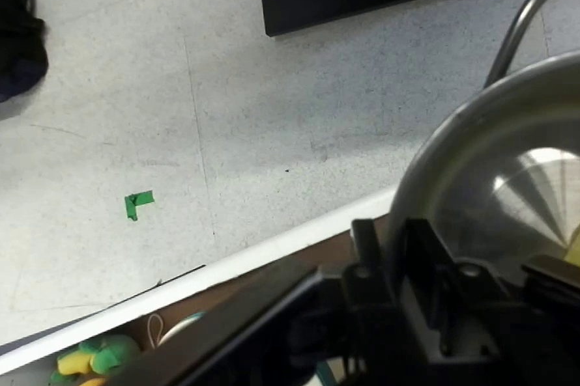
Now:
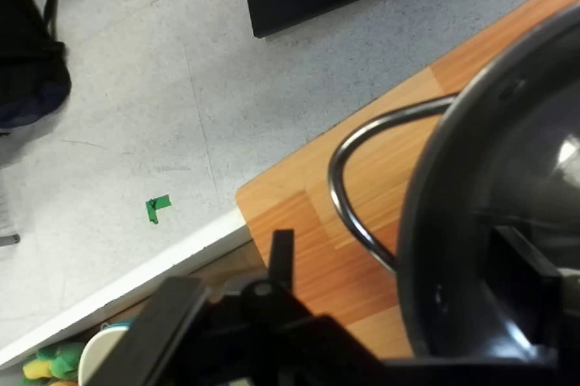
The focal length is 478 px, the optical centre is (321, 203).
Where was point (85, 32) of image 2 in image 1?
[70, 12]
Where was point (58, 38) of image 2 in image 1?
[37, 15]
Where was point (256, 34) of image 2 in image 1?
[267, 33]
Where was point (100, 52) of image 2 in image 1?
[86, 34]
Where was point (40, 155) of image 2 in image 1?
[2, 139]
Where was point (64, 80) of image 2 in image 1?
[41, 60]
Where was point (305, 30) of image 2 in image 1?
[319, 34]
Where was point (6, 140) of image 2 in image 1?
out of view
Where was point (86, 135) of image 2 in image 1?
[60, 121]
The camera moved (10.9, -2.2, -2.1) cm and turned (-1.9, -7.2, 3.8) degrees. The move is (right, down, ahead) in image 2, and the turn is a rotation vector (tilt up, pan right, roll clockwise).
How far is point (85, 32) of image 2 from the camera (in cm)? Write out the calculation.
Match in image 1: (70, 12)
Lens distortion: small
Without the rotation = (70, 12) rotated by (1.9, 7.2, -3.8) degrees = (128, 19)
Parallax in x = 128 - 85 = 43 px
Pixels from centre = 128 - 321 = -193 px
Depth = (focal length * move right - pixels from centre * move ahead) / parallax = (478 * 10.9 - (-193) * (-2.1)) / 43 = (5210.2 - 405.3) / 43 = 4804.9 / 43 = 111.7 cm
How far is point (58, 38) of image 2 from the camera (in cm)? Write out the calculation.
Match in image 1: (37, 15)
Lens distortion: small
Without the rotation = (37, 15) rotated by (1.9, 7.2, -3.8) degrees = (99, 26)
Parallax in x = 99 - 58 = 41 px
Pixels from centre = 99 - 321 = -222 px
Depth = (focal length * move right - pixels from centre * move ahead) / parallax = (478 * 10.9 - (-222) * (-2.1)) / 41 = (5210.2 - 466.2) / 41 = 4744 / 41 = 115.7 cm
